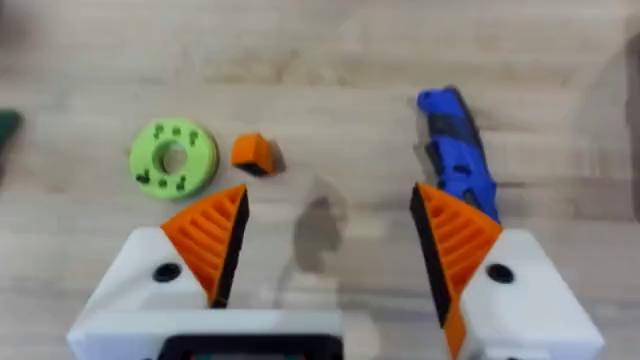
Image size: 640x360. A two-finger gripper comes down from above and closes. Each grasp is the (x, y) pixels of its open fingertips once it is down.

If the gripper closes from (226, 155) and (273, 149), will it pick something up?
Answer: Yes

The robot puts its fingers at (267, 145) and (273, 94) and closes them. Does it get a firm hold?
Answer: No

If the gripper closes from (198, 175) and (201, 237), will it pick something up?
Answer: No

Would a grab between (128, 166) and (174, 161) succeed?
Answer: Yes

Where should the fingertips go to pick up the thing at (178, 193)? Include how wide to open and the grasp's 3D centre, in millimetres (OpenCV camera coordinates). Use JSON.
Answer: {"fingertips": [[178, 160], [199, 117]], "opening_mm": 53, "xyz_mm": [-149, -40, 402]}

